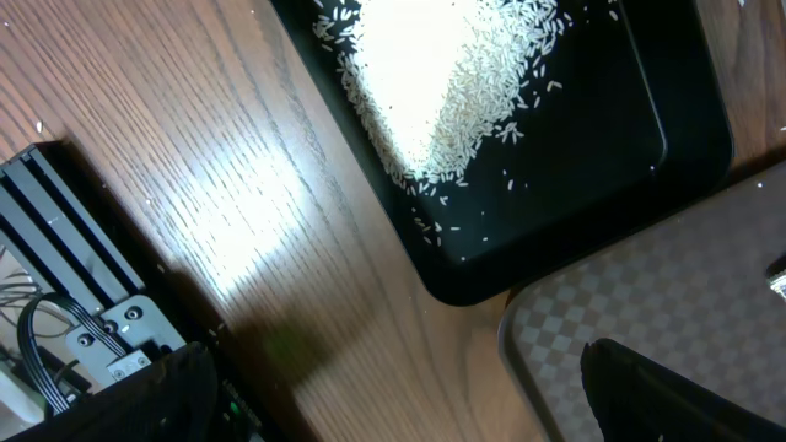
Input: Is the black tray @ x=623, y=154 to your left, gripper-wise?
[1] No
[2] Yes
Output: 1
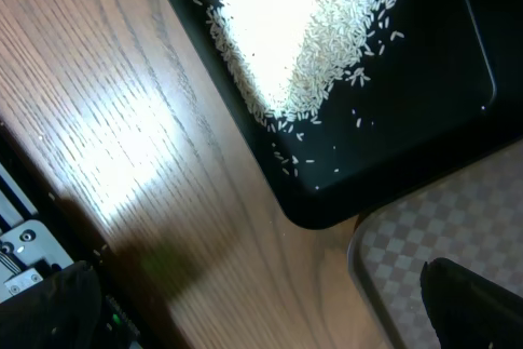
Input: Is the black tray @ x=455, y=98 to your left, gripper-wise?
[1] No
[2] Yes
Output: 1
